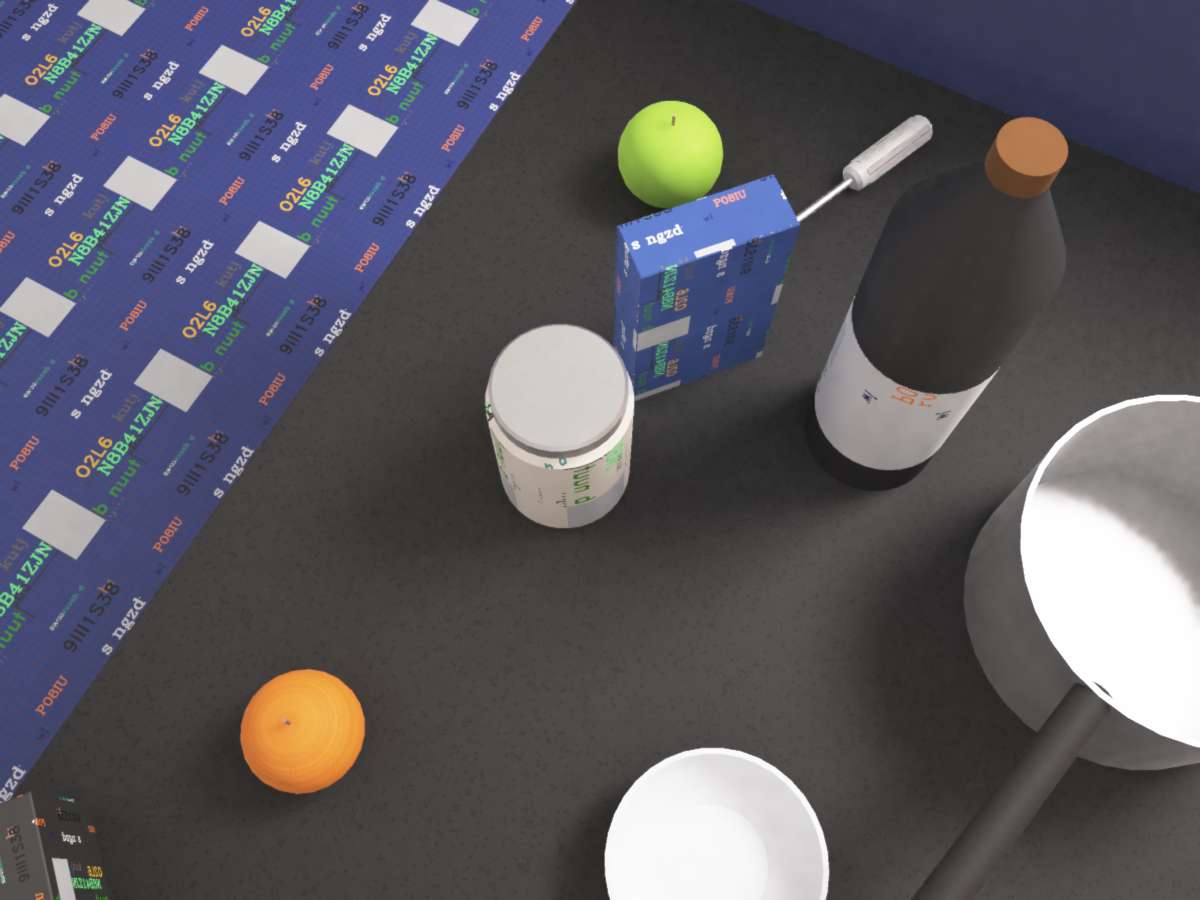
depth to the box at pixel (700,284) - 65.5 centimetres.
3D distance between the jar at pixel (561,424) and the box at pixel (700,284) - 11.8 centimetres.
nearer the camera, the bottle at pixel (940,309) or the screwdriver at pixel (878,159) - The bottle.
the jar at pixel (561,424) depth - 62.3 centimetres.
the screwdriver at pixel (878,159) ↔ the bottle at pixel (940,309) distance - 32.6 centimetres.
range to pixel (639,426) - 76.9 centimetres.
